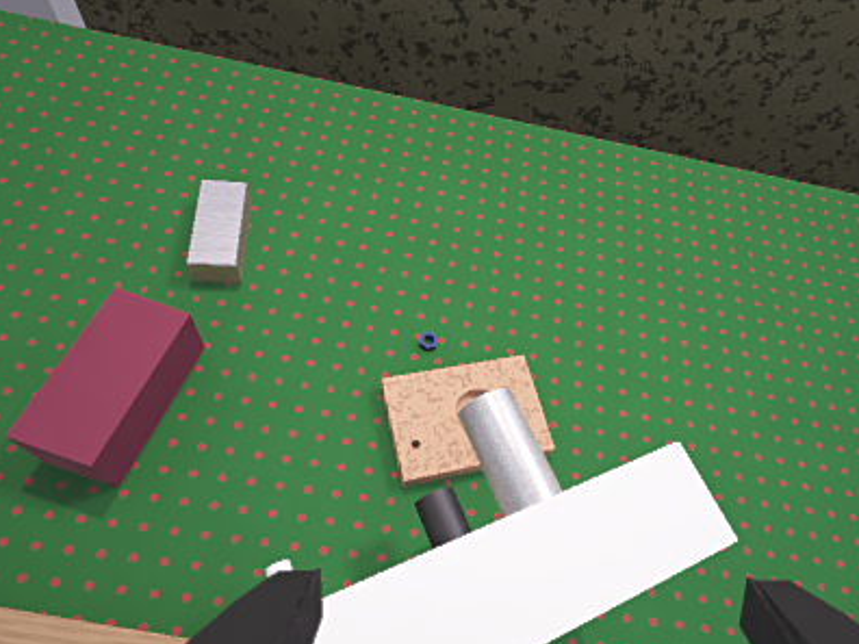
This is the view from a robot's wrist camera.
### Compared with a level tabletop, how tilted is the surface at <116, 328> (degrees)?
0

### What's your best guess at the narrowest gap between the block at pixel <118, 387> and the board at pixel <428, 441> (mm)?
97

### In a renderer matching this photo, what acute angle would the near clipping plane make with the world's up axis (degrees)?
59

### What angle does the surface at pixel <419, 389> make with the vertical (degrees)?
90

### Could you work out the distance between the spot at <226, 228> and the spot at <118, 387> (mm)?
112

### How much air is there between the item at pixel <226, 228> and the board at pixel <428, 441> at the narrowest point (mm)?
102

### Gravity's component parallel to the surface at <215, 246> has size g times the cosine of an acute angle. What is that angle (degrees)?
90

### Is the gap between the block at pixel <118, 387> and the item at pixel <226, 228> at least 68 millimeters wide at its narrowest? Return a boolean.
False

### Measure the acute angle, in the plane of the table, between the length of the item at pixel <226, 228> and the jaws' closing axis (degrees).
85

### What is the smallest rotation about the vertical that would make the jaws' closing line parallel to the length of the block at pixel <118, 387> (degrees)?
74

